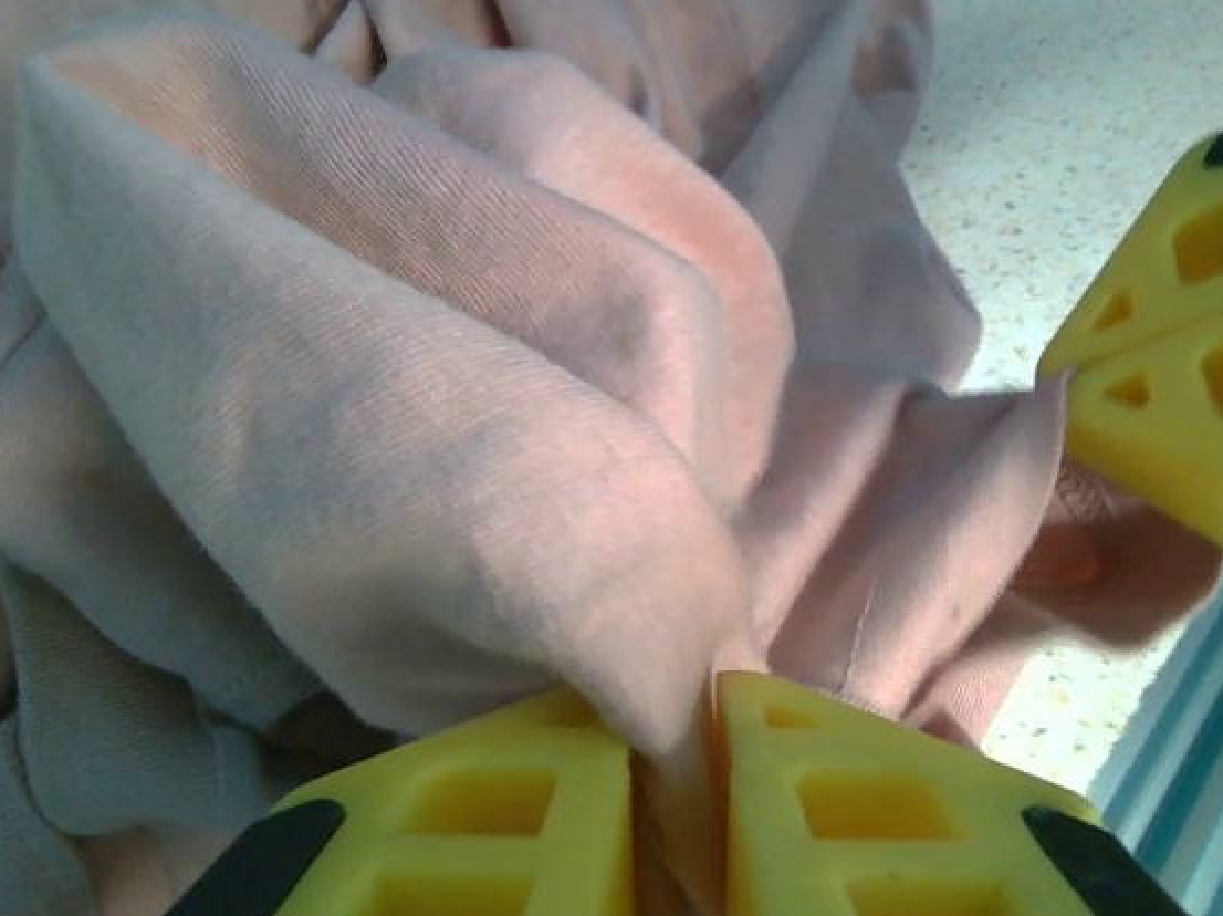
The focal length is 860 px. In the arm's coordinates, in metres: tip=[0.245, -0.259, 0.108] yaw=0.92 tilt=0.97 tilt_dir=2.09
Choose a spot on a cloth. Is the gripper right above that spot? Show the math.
Cloth: at (472, 324)
Where the gripper would land: (450, 730)
Error right in the image ≈ -0.031 m, after correcting for the viewing angle (in raw pixels, the point is right of the landing spot)
Error up in the image ≈ 0.031 m
Image right, in the arm's axes = (cos(yaw), sin(yaw)) = (cos(0.92), sin(0.92)) = (0.606, 0.796)
Image up, in the arm's axes = (-sin(yaw), cos(yaw)) = (-0.796, 0.606)
Move = error right · image right + error up · image up = -0.031 · (0.606, 0.796) + 0.031 · (-0.796, 0.606) = (-0.043, -0.006) m
Goal = tip + move = (0.245, -0.259) + (-0.043, -0.006) = (0.202, -0.265) m
Distance to move = √((-0.043)² + (-0.006)²) = 0.043 m
Lined up (within 0.02 m)? 0.043 ≥ 0.02, so no
